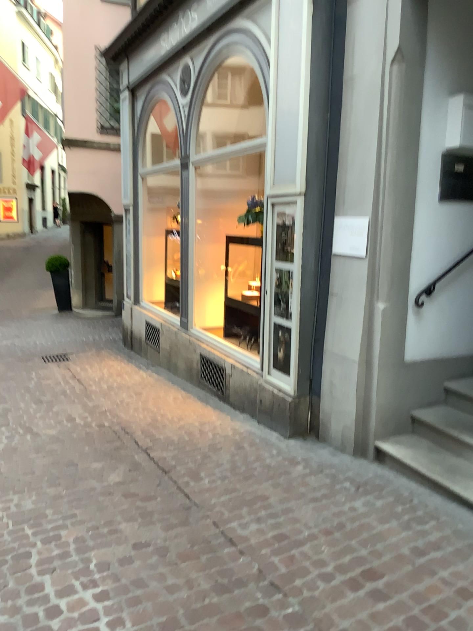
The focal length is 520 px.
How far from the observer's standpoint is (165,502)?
319 cm

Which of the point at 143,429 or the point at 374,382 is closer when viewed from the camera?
the point at 374,382

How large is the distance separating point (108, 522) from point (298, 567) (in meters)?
1.12

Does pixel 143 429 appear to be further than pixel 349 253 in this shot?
Yes

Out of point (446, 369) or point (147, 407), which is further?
point (147, 407)

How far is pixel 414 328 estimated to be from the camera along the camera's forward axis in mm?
3742

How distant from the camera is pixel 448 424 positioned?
3.47 meters

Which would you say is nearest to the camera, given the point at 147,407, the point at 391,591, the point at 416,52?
the point at 391,591

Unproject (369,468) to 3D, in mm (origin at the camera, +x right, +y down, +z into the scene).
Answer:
(901, 1073, 3510)

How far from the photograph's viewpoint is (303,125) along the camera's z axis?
402 cm

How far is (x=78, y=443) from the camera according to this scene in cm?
419

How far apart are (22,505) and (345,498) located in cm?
196

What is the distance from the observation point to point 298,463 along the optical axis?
12.0 feet

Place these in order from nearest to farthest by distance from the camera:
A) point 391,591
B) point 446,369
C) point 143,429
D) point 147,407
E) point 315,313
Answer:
point 391,591
point 446,369
point 315,313
point 143,429
point 147,407

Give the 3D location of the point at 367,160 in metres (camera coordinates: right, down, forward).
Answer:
(0.88, -0.99, 3.49)

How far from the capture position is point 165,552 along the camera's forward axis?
104 inches

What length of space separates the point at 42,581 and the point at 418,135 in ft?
11.1

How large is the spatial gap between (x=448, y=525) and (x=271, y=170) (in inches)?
112

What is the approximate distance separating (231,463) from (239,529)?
91 cm

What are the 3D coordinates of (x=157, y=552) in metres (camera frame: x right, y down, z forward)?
(-0.39, 1.23, 2.64)

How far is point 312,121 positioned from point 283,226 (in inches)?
33.0

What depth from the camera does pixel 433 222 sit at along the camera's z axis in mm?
3607

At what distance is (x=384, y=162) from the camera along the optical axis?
3.38m
